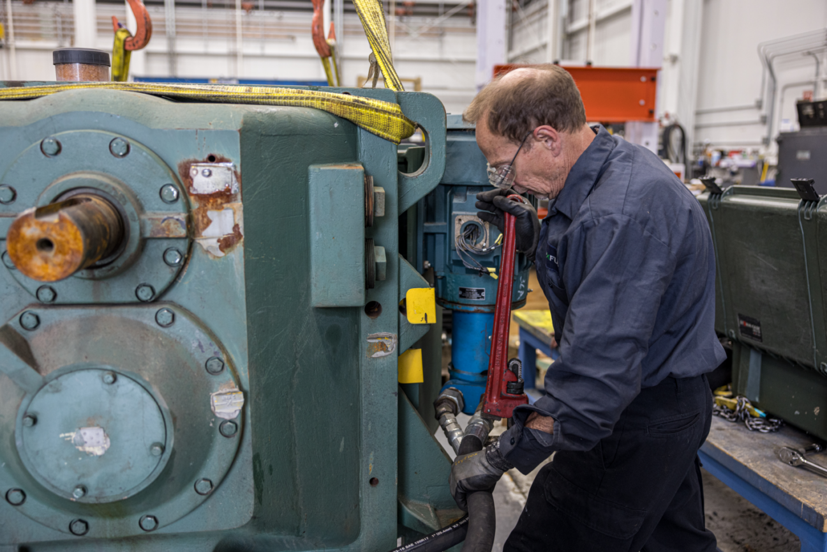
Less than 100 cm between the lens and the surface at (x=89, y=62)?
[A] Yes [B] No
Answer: B
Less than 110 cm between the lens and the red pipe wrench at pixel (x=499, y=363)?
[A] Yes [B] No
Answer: B
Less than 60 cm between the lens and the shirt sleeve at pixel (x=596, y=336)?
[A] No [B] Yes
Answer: A
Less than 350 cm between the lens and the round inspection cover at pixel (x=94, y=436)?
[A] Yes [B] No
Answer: A
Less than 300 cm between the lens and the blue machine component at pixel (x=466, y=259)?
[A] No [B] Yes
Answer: B
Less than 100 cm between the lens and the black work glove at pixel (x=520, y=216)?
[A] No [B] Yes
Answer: A
